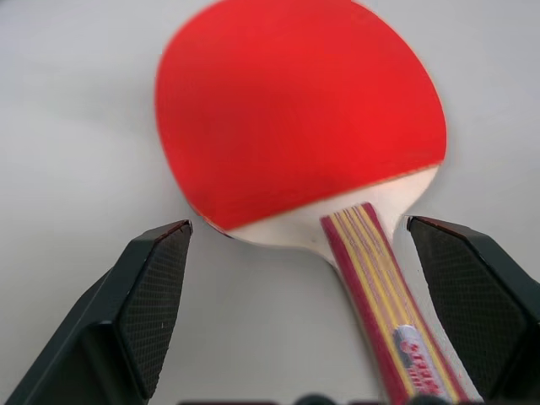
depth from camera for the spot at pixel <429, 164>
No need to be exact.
Approximately 19 cm.
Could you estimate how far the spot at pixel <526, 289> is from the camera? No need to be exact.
Approximately 6 cm.
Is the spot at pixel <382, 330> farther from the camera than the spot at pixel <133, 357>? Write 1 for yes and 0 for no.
1
